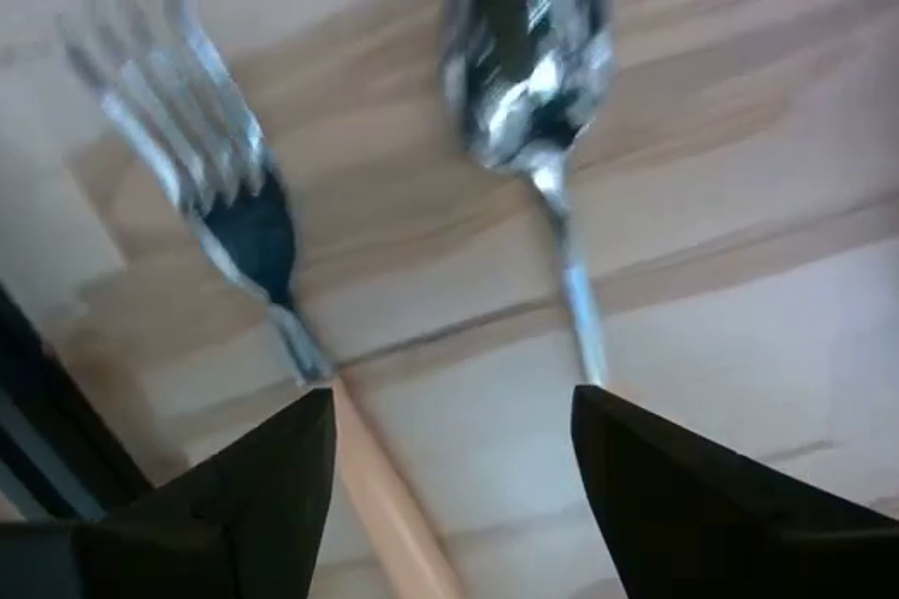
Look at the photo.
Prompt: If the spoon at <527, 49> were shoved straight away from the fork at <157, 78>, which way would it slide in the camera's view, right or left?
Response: Right.

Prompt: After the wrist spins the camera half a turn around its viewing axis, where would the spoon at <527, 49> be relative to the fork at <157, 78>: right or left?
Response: Left.

